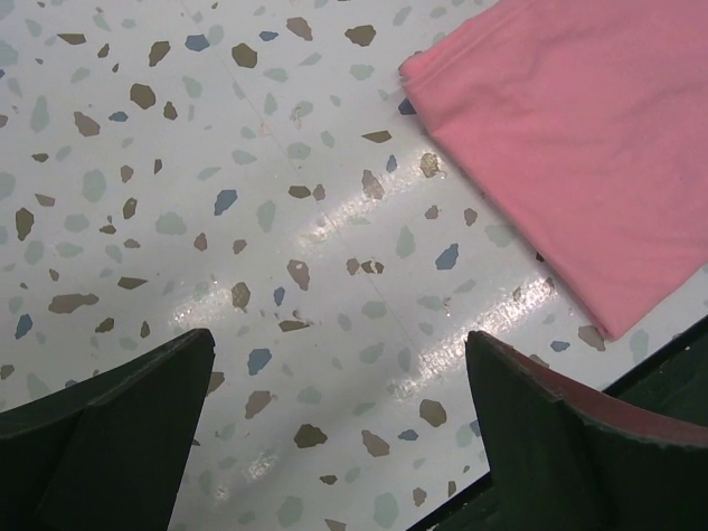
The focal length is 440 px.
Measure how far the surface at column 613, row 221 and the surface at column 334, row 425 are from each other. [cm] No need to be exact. Estimated: 21 cm.
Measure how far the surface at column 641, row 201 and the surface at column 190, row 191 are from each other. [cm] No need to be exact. Estimated: 28 cm.
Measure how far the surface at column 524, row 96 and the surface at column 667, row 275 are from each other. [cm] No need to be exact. Estimated: 14 cm.
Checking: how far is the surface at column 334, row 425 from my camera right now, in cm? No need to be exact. It's about 27 cm away.
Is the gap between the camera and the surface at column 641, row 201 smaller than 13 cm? No
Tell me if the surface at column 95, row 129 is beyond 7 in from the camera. Yes
